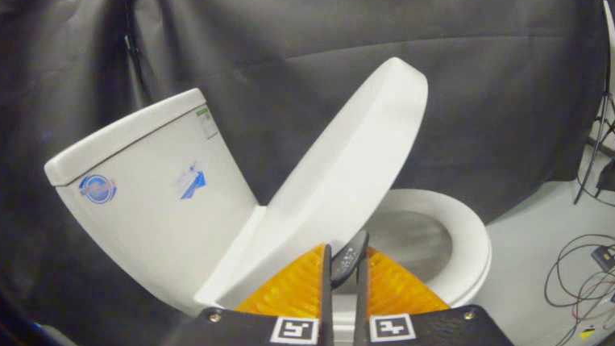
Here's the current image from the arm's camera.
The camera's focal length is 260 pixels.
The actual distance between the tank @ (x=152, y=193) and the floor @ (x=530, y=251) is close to 35.6 inches.
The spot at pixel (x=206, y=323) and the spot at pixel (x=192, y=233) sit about 15.7 inches from each other.
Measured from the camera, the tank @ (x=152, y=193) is 14.3 inches away.
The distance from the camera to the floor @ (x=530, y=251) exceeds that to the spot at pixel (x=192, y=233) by 3.7 inches.
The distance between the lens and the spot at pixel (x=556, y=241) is 19.4 inches.
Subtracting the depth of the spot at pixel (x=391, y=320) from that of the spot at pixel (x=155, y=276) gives 10.5 inches.
